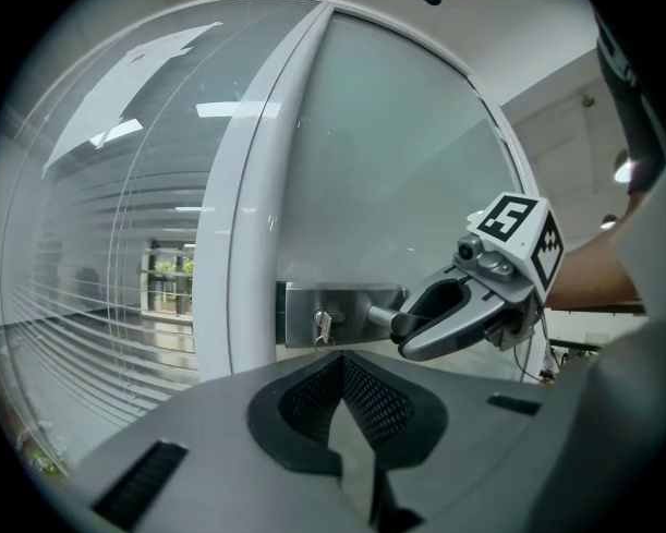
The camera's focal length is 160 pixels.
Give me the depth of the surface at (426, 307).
roughly 17.2 centimeters
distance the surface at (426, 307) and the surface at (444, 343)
roughly 6.1 centimeters
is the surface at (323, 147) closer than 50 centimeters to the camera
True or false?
true
